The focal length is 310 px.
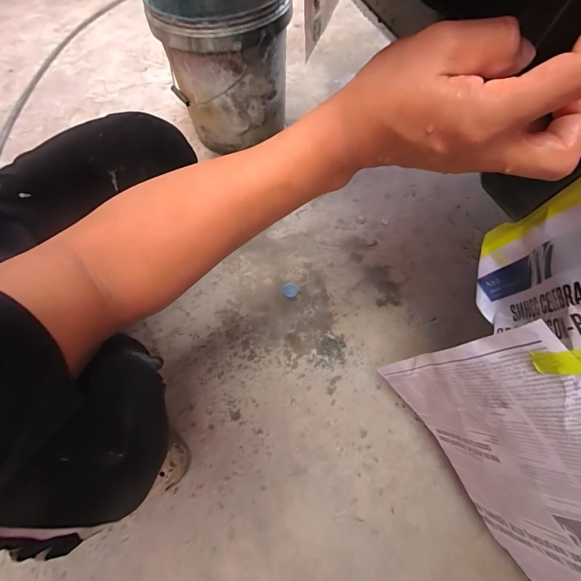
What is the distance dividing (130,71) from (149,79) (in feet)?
0.33

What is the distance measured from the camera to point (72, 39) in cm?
112.5

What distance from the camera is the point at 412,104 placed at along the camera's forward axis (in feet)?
0.52

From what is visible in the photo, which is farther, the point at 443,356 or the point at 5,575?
the point at 5,575

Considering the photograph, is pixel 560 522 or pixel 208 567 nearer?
pixel 560 522

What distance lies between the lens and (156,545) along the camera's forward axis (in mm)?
488

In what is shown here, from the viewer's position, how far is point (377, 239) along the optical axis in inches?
28.67

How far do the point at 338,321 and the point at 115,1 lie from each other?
63.00 inches

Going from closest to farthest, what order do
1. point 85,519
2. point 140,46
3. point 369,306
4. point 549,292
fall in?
point 85,519, point 549,292, point 369,306, point 140,46

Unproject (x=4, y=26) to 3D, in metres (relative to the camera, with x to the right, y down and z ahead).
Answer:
(-1.051, -0.971, 1.128)

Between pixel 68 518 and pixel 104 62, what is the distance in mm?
1387

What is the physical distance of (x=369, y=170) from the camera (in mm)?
792

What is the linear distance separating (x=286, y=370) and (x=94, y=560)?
0.41 metres

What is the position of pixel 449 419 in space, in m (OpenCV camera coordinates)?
(0.203, 0.166, 0.393)

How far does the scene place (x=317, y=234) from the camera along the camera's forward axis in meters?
0.73

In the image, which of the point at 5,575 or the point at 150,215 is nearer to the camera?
the point at 150,215

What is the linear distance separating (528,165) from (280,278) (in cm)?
54.1

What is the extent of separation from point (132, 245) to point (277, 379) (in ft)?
1.42

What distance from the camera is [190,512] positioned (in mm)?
500

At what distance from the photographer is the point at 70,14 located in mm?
1198

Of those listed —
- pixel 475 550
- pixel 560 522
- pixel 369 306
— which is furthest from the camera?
pixel 369 306

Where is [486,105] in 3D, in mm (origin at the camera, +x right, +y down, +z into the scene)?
(93, -87, 145)

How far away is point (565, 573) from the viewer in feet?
1.02
